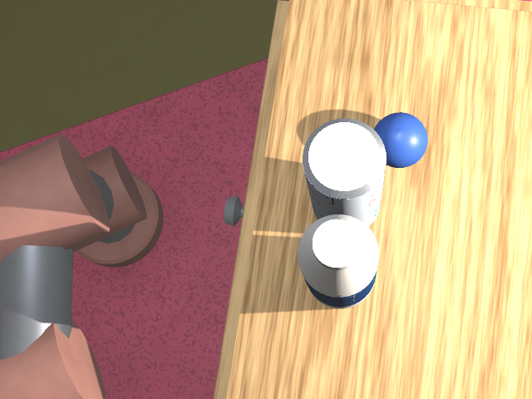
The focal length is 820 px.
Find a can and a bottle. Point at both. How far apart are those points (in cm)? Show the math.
Can: at (345, 169), depth: about 51.4 cm
Bottle: at (338, 260), depth: about 49.7 cm
Offset across the image: about 5.6 cm
Depth offset = 51.4 - 49.7 = 1.7 cm
Total distance = sqrt(offset across the image^2 + depth offset^2) = sqrt(5.6^2 + 1.7^2) = 5.9 cm
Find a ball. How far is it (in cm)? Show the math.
Location: (402, 139)
Edges: (394, 113), (412, 164)
Size in the image = sqrt((412 - 394)^2 + (164 - 113)^2) = 54 px
Actual size: about 4.1 cm
Depth = focal length * actual size / size in the image = 820 * 4.1 / 54 = 62.3 cm
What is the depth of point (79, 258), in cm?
101.6
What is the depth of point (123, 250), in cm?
97.6
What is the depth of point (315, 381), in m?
0.618
